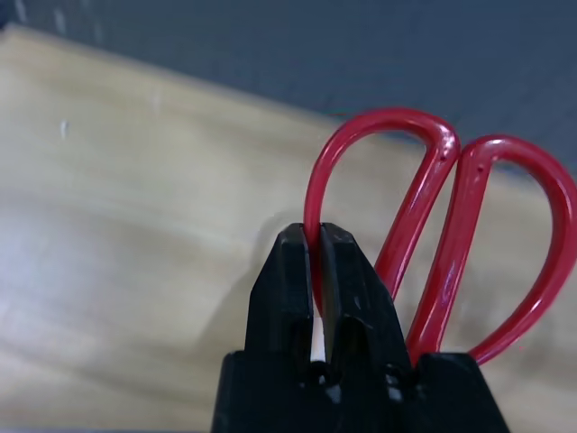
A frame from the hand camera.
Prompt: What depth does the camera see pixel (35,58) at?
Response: Somewhere near 21.0 cm.

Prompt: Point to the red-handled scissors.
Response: (450,235)

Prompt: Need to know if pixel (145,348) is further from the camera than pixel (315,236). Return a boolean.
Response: True

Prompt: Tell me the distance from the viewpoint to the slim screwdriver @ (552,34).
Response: I'd need a view that shows the slim screwdriver, and this one doesn't.

